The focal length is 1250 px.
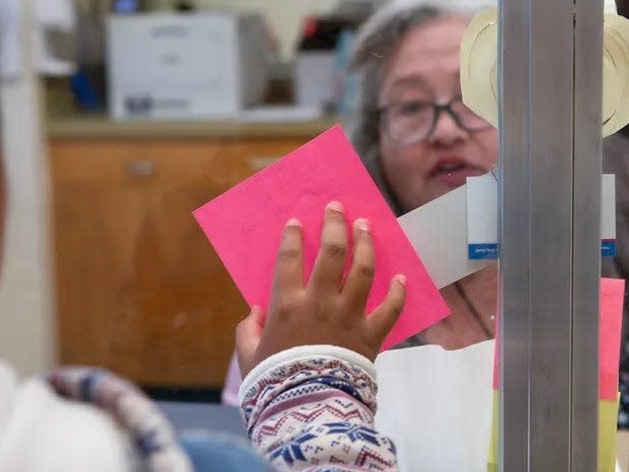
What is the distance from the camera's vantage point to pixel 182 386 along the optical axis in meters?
0.83

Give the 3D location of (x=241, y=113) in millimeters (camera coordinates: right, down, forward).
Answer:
(-163, -273, 2799)

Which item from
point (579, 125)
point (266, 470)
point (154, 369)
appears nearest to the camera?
point (266, 470)

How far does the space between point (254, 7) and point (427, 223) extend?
9.70 feet

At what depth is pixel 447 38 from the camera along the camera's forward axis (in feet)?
2.92

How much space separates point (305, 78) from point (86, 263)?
223 cm

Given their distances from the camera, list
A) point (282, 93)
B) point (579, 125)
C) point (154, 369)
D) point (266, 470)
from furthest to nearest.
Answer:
point (282, 93)
point (154, 369)
point (579, 125)
point (266, 470)

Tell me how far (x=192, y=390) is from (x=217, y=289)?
0.27 ft

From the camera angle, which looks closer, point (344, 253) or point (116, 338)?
point (344, 253)

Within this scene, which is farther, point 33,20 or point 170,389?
point 33,20

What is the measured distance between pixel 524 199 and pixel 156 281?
1.00 ft

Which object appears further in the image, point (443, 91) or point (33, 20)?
point (33, 20)

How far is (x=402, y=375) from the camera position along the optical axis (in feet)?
2.72

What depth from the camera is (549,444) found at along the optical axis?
2.40ft

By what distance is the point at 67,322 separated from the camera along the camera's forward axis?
1.04 meters

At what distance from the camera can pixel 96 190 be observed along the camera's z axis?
1036 millimetres

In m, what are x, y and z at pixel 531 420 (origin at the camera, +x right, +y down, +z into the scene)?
(0.13, 0.11, 0.73)

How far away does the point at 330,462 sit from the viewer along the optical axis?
63cm

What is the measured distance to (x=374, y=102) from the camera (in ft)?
3.24

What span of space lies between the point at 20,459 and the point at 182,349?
444 millimetres

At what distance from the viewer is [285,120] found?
202 cm

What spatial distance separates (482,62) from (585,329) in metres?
0.17

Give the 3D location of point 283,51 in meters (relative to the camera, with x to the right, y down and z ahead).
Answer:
(-0.09, -0.52, 3.51)
